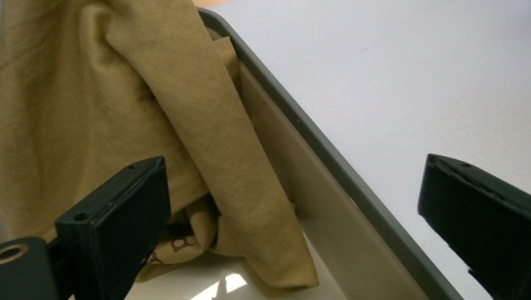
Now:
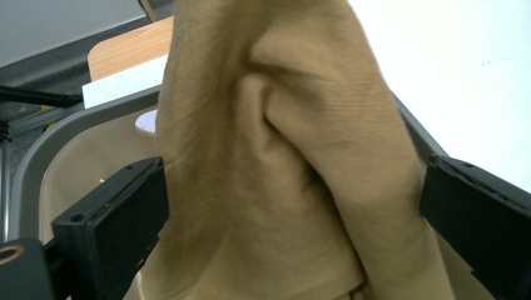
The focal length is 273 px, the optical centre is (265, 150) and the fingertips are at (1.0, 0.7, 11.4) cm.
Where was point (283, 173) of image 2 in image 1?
[117, 82]
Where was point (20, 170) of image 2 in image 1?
out of view
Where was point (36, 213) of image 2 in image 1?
out of view
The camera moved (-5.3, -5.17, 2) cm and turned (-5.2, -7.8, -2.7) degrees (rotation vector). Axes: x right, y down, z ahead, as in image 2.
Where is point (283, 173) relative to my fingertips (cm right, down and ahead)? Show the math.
In image 1: (117, 82)
Lens distortion: small
With the camera's turn undone = (117, 82) rotated by (5.2, 7.8, 2.7) degrees = (163, 54)
Parallax in x = 163 - 283 = -120 px
Pixels from centre = 163 - 265 = -102 px
Depth = (focal length * move right - pixels from centre * move ahead) / parallax = (273 * (-5.3) - (-102) * 2) / (-120) = (-1446.9 - (-204)) / (-120) = -1242.9 / (-120) = 10.4 cm
Right of the camera = (x - centre x) * depth / focal length = (283 - 265) * 10.4 / 273 = 0.7 cm
Down from the camera = (y - centre y) * depth / focal length = (173 - 150) * 10.4 / 273 = 0.9 cm
From the fingertips = (right, down, depth) - fingertips = (0.7, 0.9, 10.4) - (1.0, 0.7, 11.4) = (-0.3, 0.2, -1.0) cm
Is that point where the fingertips would close? yes
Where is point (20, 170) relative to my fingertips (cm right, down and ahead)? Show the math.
In image 1: out of view, so can't triangulate
Estimated depth ~ 13.5 cm
Right of the camera ~ -12.3 cm
Down from the camera ~ 1.0 cm
From the fingertips = (right, down, depth) - fingertips = (-12.3, 1.0, 13.5) - (1.0, 0.7, 11.4) = (-13.3, 0.3, 2.1) cm
Is that point where the fingertips would close? no
